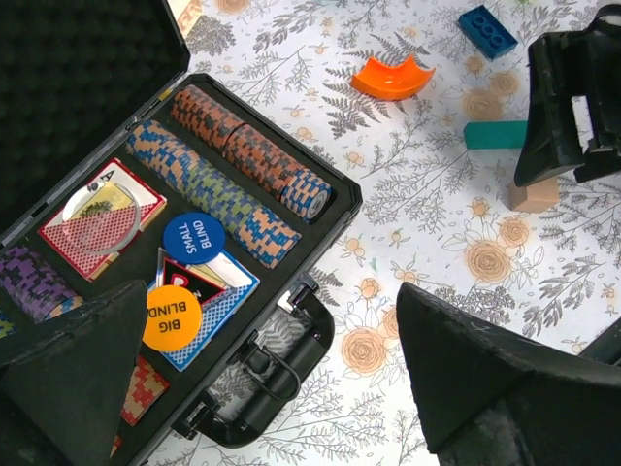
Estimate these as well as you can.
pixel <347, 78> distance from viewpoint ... 18.4 inches
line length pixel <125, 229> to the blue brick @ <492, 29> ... 17.7 inches
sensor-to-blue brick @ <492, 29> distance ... 19.2 inches
